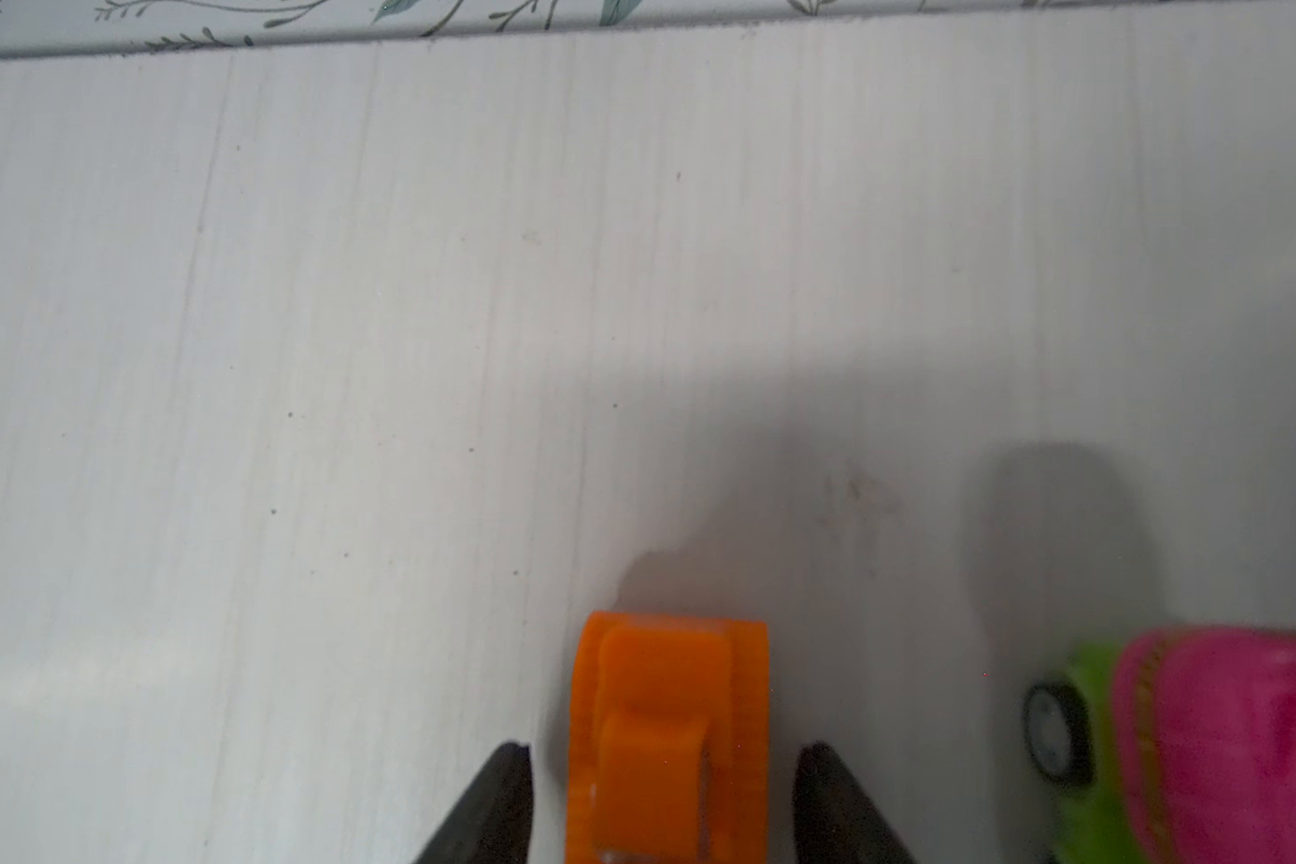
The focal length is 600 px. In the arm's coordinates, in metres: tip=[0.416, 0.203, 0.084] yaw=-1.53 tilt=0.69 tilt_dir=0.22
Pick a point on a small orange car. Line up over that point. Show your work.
Small orange car: pixel (670, 794)
Going straight down, the gripper lands at: (659, 777)
Gap right in the image: about 0.005 m
Gap up in the image: about 0.006 m (as if seen from straight overhead; perspective puts the point's pixel below the landing spot)
Image right, in the arm's axes = (cos(yaw), sin(yaw)) = (cos(-1.53), sin(-1.53)) = (0.041, -0.999)
Image up, in the arm's axes = (-sin(yaw), cos(yaw)) = (0.999, 0.041)
Move = gap right * image right + gap up * image up = 0.005 * (0.041, -0.999) + 0.006 * (0.999, 0.041) = (0.006, -0.005) m
Target = tip + move = (0.416, 0.203) + (0.006, -0.005) = (0.422, 0.198) m
Length of the move = sqrt(0.006^2 + (-0.005)^2) = 0.008 m
Lined up to begin with (within 0.02 m)? 0.008 < 0.02, so yes
